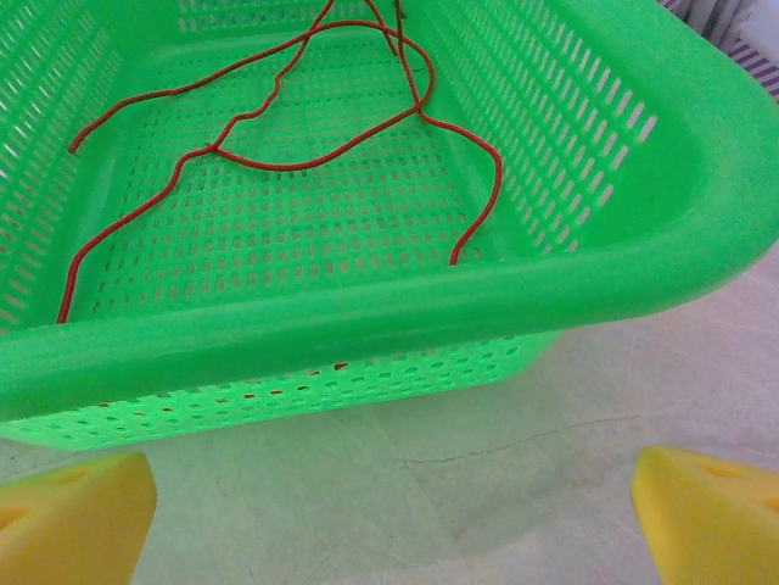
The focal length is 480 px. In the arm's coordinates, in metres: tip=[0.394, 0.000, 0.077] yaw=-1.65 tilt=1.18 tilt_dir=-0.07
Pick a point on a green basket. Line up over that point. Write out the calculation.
Green basket: at (365, 318)
Where the gripper would land: (394, 555)
Offset right in the image ~ -0.003 m
Offset up in the image ~ 0.019 m
Image right, in the arm's axes = (cos(yaw), sin(yaw)) = (cos(-1.65), sin(-1.65)) = (-0.079, -0.997)
Image up, in the arm's axes = (-sin(yaw), cos(yaw)) = (0.997, -0.079)
Move = offset right * image right + offset up * image up = -0.003 * (-0.079, -0.997) + 0.019 * (0.997, -0.079) = (0.019, 0.001) m
New position = tip + move = (0.394, 0.000) + (0.019, 0.001) = (0.413, 0.001) m
Distance to move = sqrt(0.019**2 + 0.001**2) = 0.019 m
Lined up to begin with (within 0.02 m)? 0.019 < 0.02, so yes
